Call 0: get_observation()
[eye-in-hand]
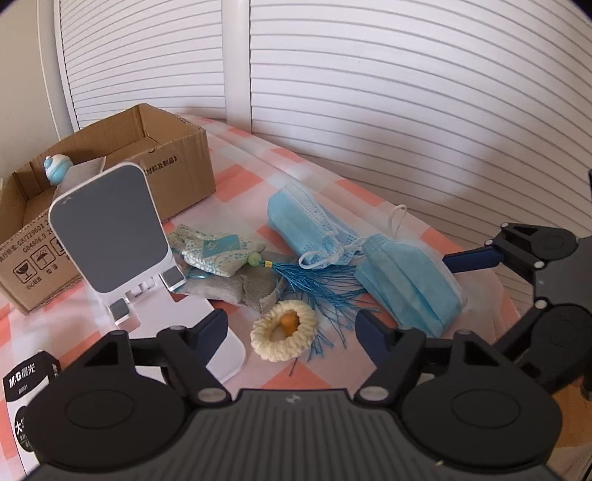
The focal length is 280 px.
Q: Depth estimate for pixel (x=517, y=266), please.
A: Depth: 0.153 m.
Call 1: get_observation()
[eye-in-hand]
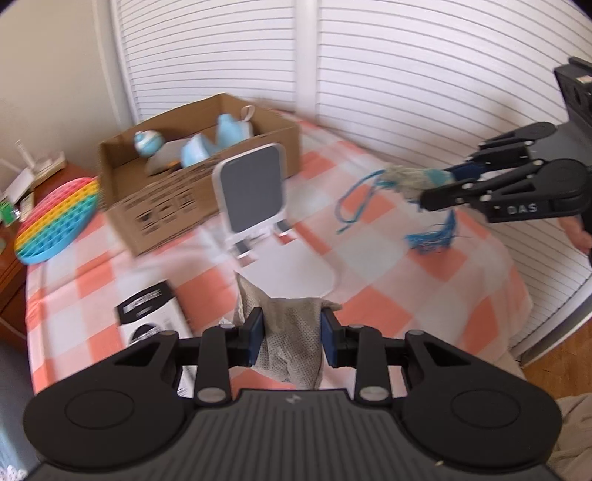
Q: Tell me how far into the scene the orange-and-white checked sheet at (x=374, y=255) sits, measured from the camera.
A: Roughly 0.280 m.
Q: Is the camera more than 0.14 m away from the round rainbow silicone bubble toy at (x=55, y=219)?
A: Yes
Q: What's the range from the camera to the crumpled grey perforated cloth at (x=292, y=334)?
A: Looks like 0.141 m.
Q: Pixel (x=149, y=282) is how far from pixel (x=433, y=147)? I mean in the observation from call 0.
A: Just about 0.390 m.
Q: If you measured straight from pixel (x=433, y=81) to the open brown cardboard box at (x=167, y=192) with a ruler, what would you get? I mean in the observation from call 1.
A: The distance is about 0.432 m.
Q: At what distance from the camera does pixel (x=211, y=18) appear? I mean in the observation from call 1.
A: The depth is 0.467 m.
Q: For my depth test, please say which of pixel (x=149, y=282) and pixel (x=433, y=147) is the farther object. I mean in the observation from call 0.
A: Pixel (x=433, y=147) is deeper.
